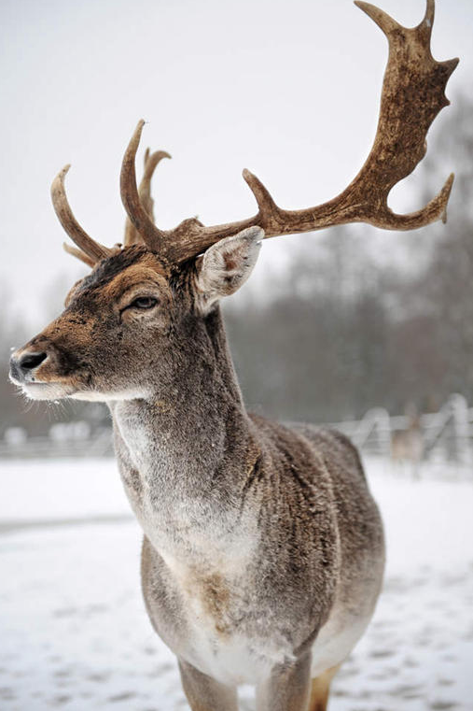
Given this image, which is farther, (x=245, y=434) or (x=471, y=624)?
(x=471, y=624)

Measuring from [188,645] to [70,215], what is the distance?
1924mm

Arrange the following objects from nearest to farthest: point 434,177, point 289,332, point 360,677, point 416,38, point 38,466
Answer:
point 416,38 → point 360,677 → point 434,177 → point 38,466 → point 289,332

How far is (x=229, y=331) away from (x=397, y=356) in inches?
276

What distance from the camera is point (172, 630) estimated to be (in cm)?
273

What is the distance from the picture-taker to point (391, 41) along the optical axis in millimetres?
3068

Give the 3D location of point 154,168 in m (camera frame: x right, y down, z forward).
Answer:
(-0.45, -1.03, 3.74)

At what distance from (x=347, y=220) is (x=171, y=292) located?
887mm

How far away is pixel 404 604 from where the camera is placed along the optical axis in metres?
5.70

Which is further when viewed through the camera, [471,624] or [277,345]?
[277,345]

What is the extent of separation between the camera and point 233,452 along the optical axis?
267 centimetres

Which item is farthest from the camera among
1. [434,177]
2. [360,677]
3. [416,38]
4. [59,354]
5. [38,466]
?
[38,466]

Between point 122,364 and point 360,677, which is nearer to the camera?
point 122,364

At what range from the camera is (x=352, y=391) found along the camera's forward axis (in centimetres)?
2744

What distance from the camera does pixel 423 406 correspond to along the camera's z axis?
72.0ft

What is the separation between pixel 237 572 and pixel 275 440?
76 centimetres

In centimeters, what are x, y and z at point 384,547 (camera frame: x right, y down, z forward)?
(83, 107, 379)

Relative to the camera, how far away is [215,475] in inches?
102

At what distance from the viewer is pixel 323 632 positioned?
2.92 meters

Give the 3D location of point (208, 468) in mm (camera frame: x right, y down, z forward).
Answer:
(-106, 426, 2572)

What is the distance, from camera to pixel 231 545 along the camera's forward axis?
256 centimetres

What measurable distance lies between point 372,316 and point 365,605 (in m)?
25.9

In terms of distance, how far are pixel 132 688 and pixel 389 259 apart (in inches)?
985
